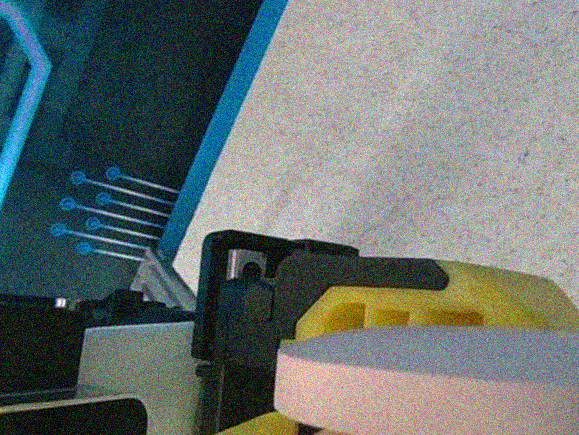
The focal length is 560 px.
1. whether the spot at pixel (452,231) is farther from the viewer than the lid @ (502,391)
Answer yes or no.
Yes.
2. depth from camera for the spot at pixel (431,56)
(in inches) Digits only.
19.1
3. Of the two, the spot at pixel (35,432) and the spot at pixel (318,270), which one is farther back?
spot at pixel (318,270)
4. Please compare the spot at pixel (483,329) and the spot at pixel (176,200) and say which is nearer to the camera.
spot at pixel (483,329)
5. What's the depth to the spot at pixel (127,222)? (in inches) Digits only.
30.8
